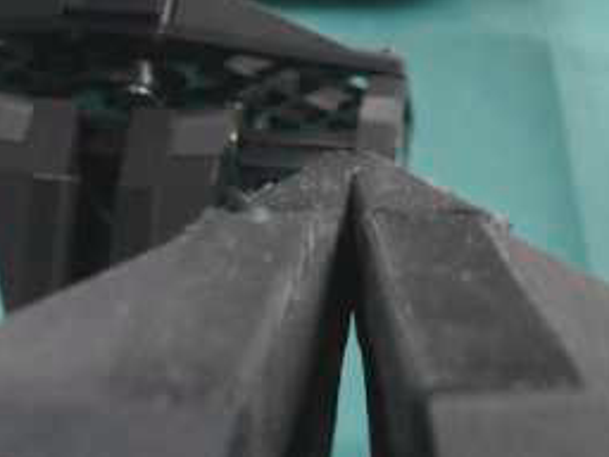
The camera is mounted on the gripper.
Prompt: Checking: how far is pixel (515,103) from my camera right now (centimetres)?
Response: Somewhere near 59.9 cm.

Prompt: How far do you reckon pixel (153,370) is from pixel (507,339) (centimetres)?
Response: About 1.7 cm apart.

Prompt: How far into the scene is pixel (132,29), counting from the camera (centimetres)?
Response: 32.7 cm, roughly.

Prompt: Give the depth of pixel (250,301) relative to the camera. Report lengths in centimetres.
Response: About 7.9 cm from the camera.

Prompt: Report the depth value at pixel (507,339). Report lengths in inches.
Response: Its depth is about 2.8 in.

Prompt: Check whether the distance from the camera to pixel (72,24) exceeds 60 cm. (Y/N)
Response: N

